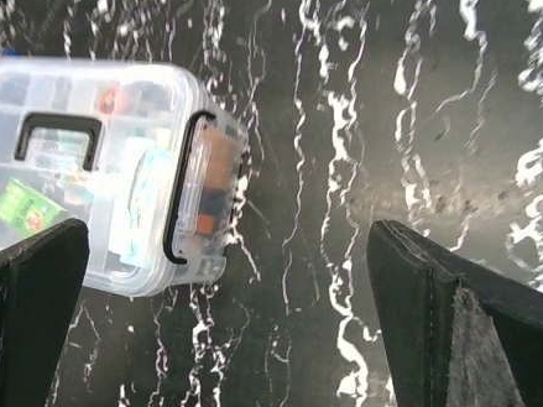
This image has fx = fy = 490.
Do we move right or left to line up with the lid at x=63, y=139? Answer in a sentence.
To reach the lid at x=63, y=139, the hand has to go left.
Teleop check — nudging the hand 36 centimetres forward, would it still be short of the lid at x=63, y=139?
no
How far to the side of the end effector does the dark handle at x=85, y=125 lie? Answer in a sentence.
Lining my fingers up with the dark handle at x=85, y=125 takes a sideways move of 11.5 centimetres to the left.
how far the green packet at x=22, y=207 from gripper fingers
Reply in plain English.
Distance from the fingertips to the green packet at x=22, y=207: 28.8 centimetres.
I'd like the distance from the camera to the dark handle at x=85, y=125. Answer in a sentence.
The dark handle at x=85, y=125 has a depth from the camera of 36.5 centimetres.
